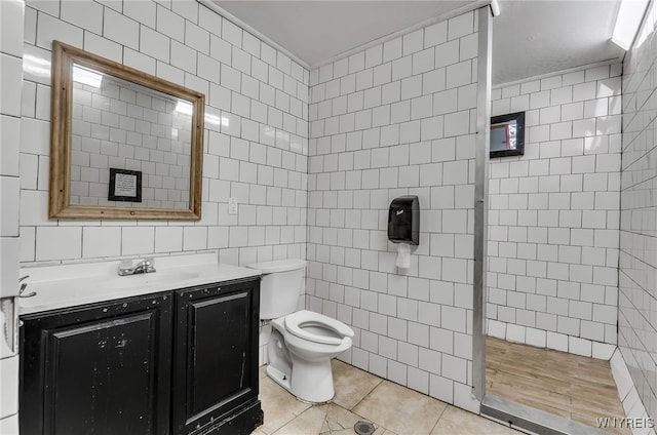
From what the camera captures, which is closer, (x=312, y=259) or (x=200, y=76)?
(x=200, y=76)

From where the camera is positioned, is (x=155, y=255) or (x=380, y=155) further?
(x=380, y=155)

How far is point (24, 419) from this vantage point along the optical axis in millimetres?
1029

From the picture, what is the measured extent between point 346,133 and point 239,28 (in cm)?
105

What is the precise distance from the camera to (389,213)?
7.24ft

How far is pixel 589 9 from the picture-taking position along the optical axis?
2.01m

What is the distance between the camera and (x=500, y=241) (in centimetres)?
310

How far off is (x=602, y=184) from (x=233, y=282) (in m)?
2.95

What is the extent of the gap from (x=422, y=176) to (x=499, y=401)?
1445mm

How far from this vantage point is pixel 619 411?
1.91 m

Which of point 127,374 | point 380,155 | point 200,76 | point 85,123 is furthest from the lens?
point 380,155

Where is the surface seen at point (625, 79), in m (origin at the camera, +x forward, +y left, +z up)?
(2.48, -2.30, 1.07)

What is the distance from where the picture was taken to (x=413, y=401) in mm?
2031

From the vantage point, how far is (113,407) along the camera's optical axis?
1.23 metres

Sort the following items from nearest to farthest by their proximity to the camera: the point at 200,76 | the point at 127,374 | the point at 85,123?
the point at 127,374
the point at 85,123
the point at 200,76

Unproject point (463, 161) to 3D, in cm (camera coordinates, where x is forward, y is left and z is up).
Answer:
(200, -84, 35)

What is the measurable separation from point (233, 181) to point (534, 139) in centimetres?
269

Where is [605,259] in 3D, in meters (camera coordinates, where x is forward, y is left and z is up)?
(2.60, -2.24, -0.34)

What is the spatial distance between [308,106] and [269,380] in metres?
2.20

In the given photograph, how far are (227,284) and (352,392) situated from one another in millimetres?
1163

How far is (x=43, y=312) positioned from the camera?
1066mm

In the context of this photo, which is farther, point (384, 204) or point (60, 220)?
point (384, 204)

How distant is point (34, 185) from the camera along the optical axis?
1.39 meters
